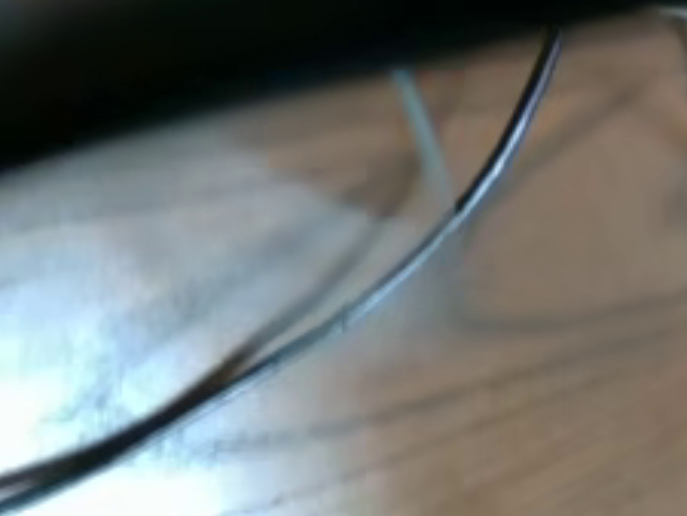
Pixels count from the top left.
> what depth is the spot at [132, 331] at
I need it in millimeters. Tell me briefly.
Somewhere near 243mm.
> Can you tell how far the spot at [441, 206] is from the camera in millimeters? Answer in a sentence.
I'd say 272mm.
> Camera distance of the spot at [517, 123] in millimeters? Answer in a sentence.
I'd say 275mm.
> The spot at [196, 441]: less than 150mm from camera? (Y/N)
N
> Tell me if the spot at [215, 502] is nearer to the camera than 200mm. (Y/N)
N
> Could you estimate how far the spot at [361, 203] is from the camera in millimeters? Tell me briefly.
Depth: 260mm.
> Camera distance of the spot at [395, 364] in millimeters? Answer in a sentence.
It's roughly 282mm from the lens.
